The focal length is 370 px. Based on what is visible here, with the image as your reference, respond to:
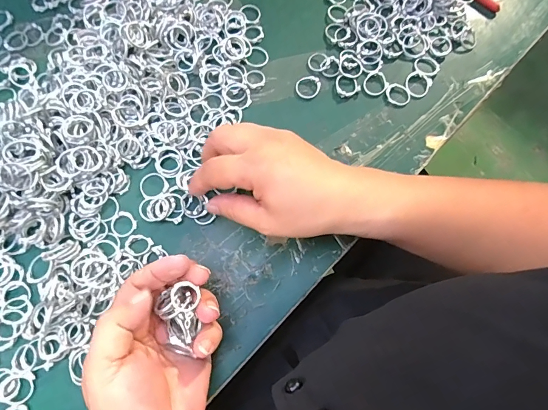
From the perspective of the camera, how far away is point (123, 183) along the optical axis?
307mm

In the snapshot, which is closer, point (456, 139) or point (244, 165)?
point (244, 165)

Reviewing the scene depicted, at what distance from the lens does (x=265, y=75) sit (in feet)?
1.14

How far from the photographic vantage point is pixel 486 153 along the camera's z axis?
1.14 metres

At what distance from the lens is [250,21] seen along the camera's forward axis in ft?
1.18

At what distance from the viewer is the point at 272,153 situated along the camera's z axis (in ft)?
0.79

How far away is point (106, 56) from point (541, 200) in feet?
1.20

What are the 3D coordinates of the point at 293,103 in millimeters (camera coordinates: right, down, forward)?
(18, -95, 343)

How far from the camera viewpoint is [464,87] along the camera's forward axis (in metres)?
0.35

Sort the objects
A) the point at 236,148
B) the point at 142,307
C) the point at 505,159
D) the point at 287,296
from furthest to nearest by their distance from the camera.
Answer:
1. the point at 505,159
2. the point at 287,296
3. the point at 236,148
4. the point at 142,307

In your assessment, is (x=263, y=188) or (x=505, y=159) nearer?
(x=263, y=188)

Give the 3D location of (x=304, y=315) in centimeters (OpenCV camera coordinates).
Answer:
(2.7, 10.0, 33.2)

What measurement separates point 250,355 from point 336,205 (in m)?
0.13

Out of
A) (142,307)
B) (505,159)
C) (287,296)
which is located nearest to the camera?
(142,307)

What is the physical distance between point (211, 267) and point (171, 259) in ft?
0.21

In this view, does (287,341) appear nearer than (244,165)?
No

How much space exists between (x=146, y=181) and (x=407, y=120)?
239 mm

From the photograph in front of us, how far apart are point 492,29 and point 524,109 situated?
996mm

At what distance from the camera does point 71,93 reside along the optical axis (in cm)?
30.9

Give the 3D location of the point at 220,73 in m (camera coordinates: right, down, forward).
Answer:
(-0.049, -0.121, 0.337)

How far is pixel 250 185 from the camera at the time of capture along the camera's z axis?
0.24 m

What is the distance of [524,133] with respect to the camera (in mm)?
1154

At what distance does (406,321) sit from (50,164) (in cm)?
28.9
